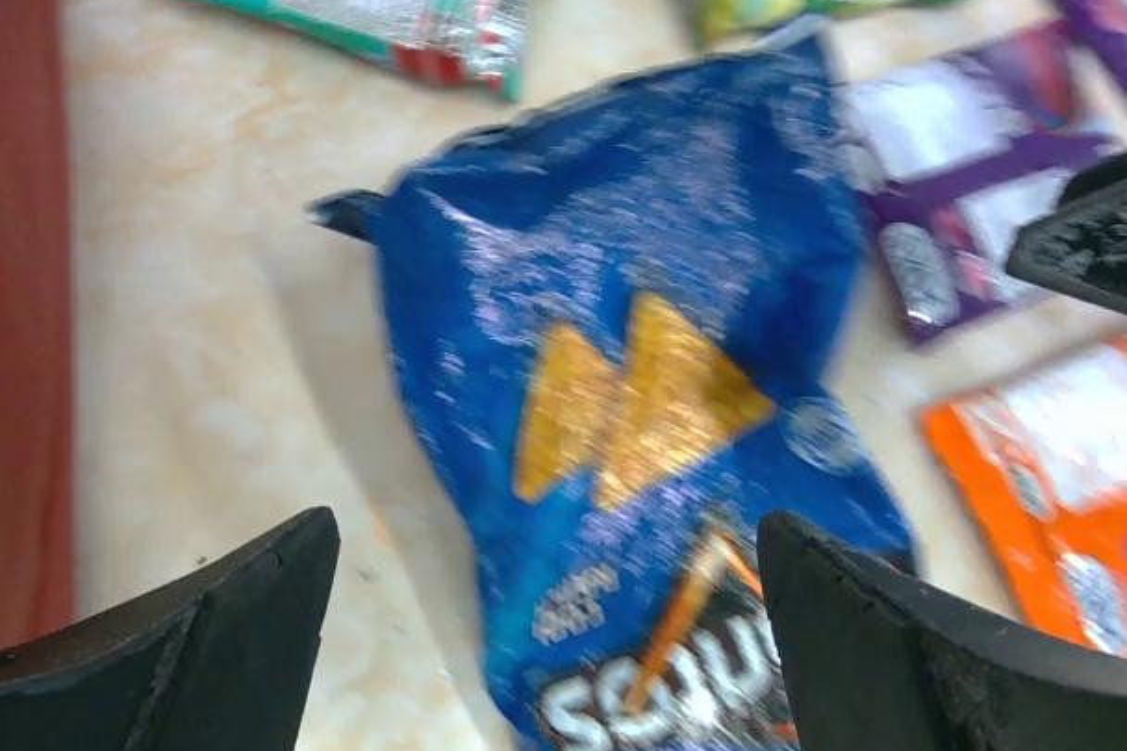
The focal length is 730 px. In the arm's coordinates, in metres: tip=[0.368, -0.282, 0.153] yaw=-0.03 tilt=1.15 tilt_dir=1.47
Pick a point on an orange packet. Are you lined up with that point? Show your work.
Orange packet: at (1029, 445)
Where the gripper would land if lowered straight down: (509, 572)
Error right in the picture ≈ 0.225 m
Error up in the picture ≈ 0.058 m
Picture right, in the arm's axes = (cos(yaw), sin(yaw)) = (cos(-0.03), sin(-0.03)) = (1.000, -0.030)
Picture up, in the arm's axes = (-sin(yaw), cos(yaw)) = (0.030, 1.000)
Move = error right * picture right + error up * picture up = 0.225 * (1.000, -0.030) + 0.058 * (0.030, 1.000) = (0.227, 0.051) m
New position = tip + move = (0.368, -0.282) + (0.227, 0.051) = (0.595, -0.231) m
Length of the move = sqrt(0.227^2 + 0.051^2) = 0.233 m
Lined up (within 0.02 m)? 0.233 >= 0.02, so no
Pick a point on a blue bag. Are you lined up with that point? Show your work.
Blue bag: at (618, 269)
Where the gripper would land if lowered straight down: (509, 572)
Error right in the picture ≈ 0.034 m
Error up in the picture ≈ 0.099 m
Picture right, in the arm's axes = (cos(yaw), sin(yaw)) = (cos(-0.03), sin(-0.03)) = (1.000, -0.030)
Picture up, in the arm's axes = (-sin(yaw), cos(yaw)) = (0.030, 1.000)
Move = error right * picture right + error up * picture up = 0.034 * (1.000, -0.030) + 0.099 * (0.030, 1.000) = (0.037, 0.098) m
New position = tip + move = (0.368, -0.282) + (0.037, 0.098) = (0.405, -0.184) m
Length of the move = sqrt(0.037^2 + 0.098^2) = 0.105 m
Lined up (within 0.02 m)? 0.105 >= 0.02, so no
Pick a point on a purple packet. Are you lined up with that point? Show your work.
Purple packet: at (968, 140)
Where the gripper would land if lowered straight down: (509, 572)
Error right in the picture ≈ 0.208 m
Error up in the picture ≈ 0.195 m
Picture right, in the arm's axes = (cos(yaw), sin(yaw)) = (cos(-0.03), sin(-0.03)) = (1.000, -0.030)
Picture up, in the arm's axes = (-sin(yaw), cos(yaw)) = (0.030, 1.000)
Move = error right * picture right + error up * picture up = 0.208 * (1.000, -0.030) + 0.195 * (0.030, 1.000) = (0.214, 0.189) m
New position = tip + move = (0.368, -0.282) + (0.214, 0.189) = (0.582, -0.093) m
Length of the move = sqrt(0.214^2 + 0.189^2) = 0.286 m
Lined up (within 0.02 m)? 0.286 >= 0.02, so no
